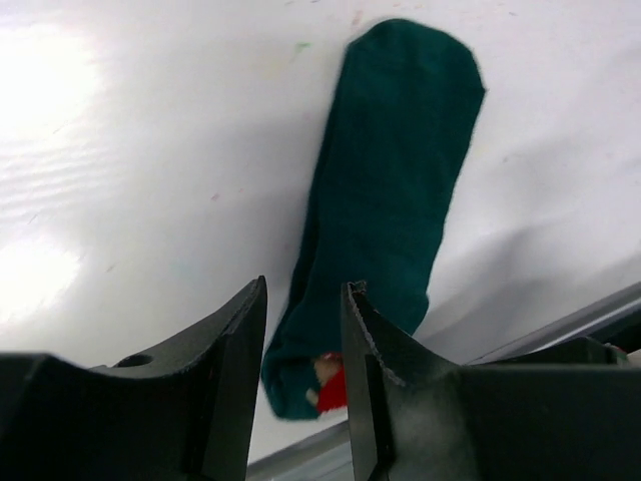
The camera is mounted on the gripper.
Which of the point at (269, 465) or the point at (79, 115) is the shorter distance from the camera?
Answer:
point at (79, 115)
Where along the depth axis is the point at (19, 37), counting from the camera? (Unit: m) Just the number.
Answer:
0.141
How much deeper does the point at (472, 363) sit in the image than the point at (94, 104)? (Unit: m) Just the number.
Answer:
0.123
Along the viewing direction, how far away is the point at (543, 85)? (Unit: m) Just the number.
Answer:
0.235
is the point at (479, 207) further away than 0.1 metres from cam
Answer:
Yes.
How long would a straight line from the point at (19, 37) to the point at (543, 85) be? (Unit: m) Just the number.
Answer:
0.263
